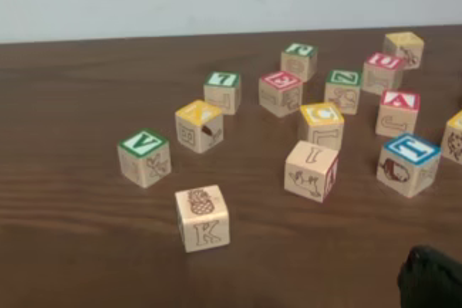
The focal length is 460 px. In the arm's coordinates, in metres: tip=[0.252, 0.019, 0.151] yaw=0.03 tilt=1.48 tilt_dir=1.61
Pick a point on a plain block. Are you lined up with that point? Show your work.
Plain block: at (201, 216)
Going straight down, the gripper lands: below the picture
Offset right in the picture ≈ 0.009 m
Offset up in the picture ≈ 0.151 m
Picture right, in the arm's axes = (cos(yaw), sin(yaw)) = (cos(0.03), sin(0.03)) = (1.000, 0.030)
Picture up, in the arm's axes = (-sin(yaw), cos(yaw)) = (-0.030, 1.000)
Move = offset right × picture right + offset up × picture up = 0.009 × (1.000, 0.030) + 0.151 × (-0.030, 1.000) = (0.004, 0.151) m
Target = tip + move = (0.252, 0.019) + (0.004, 0.151) = (0.256, 0.170) m
Distance to move = √(0.004² + 0.151²) = 0.151 m
Lined up (within 0.02 m)? 0.151 ≥ 0.02, so no
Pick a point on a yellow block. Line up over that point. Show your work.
Yellow block: at (199, 122)
Going straight down, the gripper lands: below the picture
Offset right in the picture ≈ 0.012 m
Offset up in the picture ≈ 0.258 m
Picture right, in the arm's axes = (cos(yaw), sin(yaw)) = (cos(0.03), sin(0.03)) = (1.000, 0.030)
Picture up, in the arm's axes = (-sin(yaw), cos(yaw)) = (-0.030, 1.000)
Move = offset right × picture right + offset up × picture up = 0.012 × (1.000, 0.030) + 0.258 × (-0.030, 1.000) = (0.004, 0.258) m
Target = tip + move = (0.252, 0.019) + (0.004, 0.258) = (0.256, 0.277) m
Distance to move = √(0.004² + 0.258²) = 0.258 m
Already lined up (within 0.02 m)? 0.258 ≥ 0.02, so no
